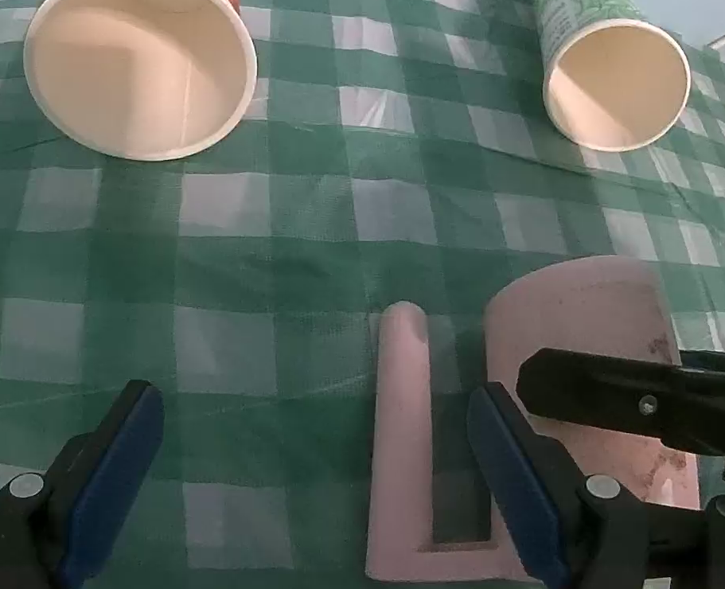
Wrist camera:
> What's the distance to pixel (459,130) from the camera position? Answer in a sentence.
That's 0.231 m.
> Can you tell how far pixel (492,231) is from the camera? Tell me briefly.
About 0.213 m.
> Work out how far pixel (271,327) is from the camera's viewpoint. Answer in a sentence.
It's 0.172 m away.
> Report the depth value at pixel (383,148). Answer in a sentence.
I'd say 0.214 m.
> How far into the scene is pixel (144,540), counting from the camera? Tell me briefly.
About 0.135 m from the camera.
